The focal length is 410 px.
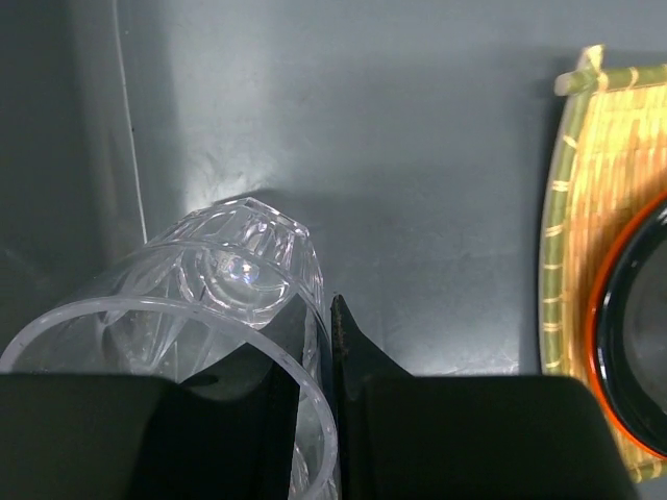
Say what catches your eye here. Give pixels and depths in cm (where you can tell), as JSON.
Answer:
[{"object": "clear cup", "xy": [245, 275]}, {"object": "orange plate", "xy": [591, 314], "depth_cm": 18.9}]

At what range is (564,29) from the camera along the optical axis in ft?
0.634

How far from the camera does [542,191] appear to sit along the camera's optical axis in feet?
0.670

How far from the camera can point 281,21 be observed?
0.603 feet

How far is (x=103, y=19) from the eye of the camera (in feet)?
0.578

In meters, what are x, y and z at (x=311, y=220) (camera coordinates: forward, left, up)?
(0.199, 0.011, 0.016)

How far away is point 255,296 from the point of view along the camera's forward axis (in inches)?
7.72

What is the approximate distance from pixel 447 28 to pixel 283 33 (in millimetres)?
76

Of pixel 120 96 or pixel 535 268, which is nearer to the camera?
pixel 120 96

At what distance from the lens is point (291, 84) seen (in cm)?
18.9

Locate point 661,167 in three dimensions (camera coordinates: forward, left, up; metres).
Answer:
(0.195, -0.158, 0.042)

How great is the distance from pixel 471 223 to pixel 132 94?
0.171 m

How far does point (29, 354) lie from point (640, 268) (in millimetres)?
249

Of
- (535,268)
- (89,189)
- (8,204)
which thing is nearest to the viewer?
(8,204)

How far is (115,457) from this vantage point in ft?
0.099

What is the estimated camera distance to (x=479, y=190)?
20.2 cm

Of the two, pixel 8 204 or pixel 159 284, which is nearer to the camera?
pixel 8 204

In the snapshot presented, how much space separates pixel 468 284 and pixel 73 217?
0.184 m
